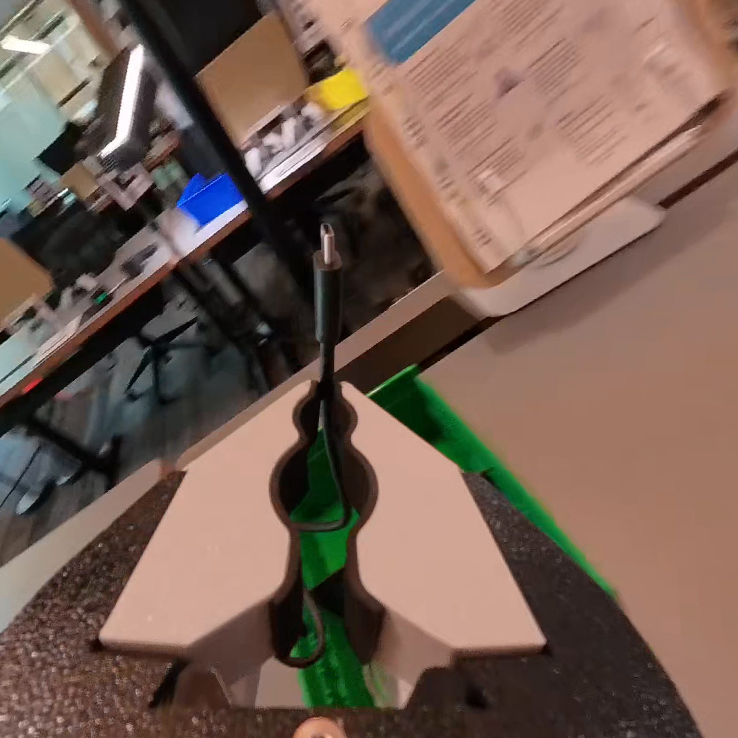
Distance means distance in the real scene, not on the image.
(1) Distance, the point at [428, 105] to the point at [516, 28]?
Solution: 10.5 cm.
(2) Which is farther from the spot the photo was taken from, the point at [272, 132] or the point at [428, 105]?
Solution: The point at [272, 132].
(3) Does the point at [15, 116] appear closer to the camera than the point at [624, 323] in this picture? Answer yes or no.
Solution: No.
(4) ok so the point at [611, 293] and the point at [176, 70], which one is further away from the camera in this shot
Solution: The point at [176, 70].
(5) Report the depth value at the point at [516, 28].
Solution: 51.8 cm.
